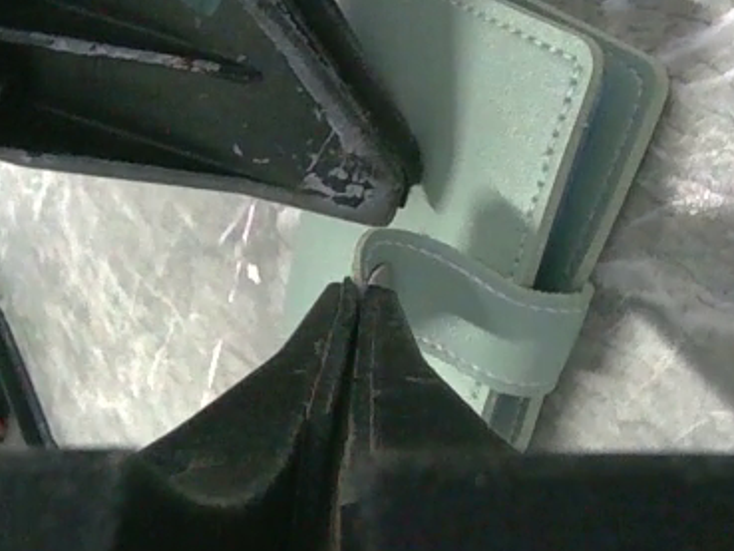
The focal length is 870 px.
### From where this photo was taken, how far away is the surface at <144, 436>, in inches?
14.9 in from the camera.

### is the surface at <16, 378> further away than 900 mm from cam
No.

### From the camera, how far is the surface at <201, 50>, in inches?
Maybe 5.8 in.

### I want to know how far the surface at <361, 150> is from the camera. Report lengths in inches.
The camera is 6.0 in from the surface at <361, 150>.

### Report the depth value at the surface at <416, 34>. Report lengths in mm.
158 mm.

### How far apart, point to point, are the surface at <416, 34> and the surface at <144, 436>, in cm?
I'd say 26.9 cm.

